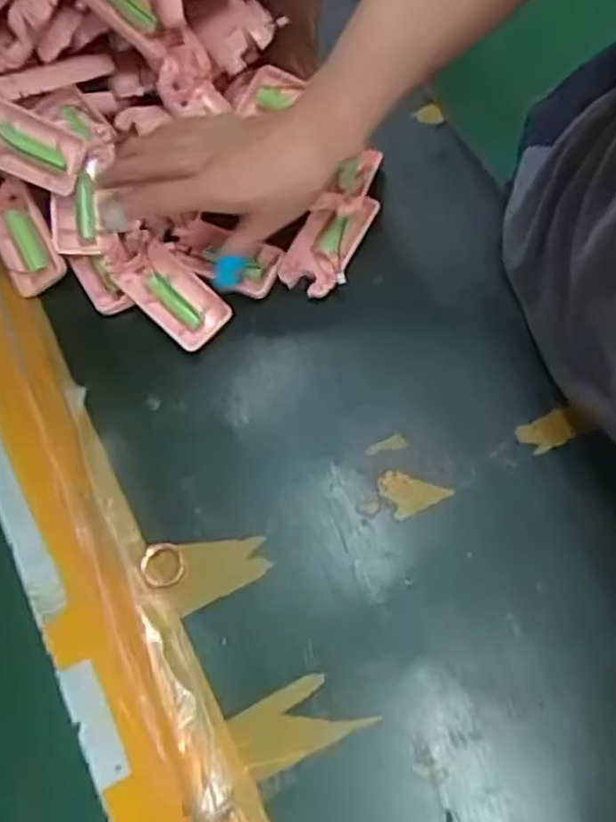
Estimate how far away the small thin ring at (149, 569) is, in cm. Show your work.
Edges: (162, 543), (162, 590)
Real span ≈ 3.1 cm
Span in pixels = 590 − 543 = 47 px
Focal length ≈ 710 px
Distance = focal length × real span ÷ span in pixels = 710 × 3.1 ÷ 47 = 46.8 cm
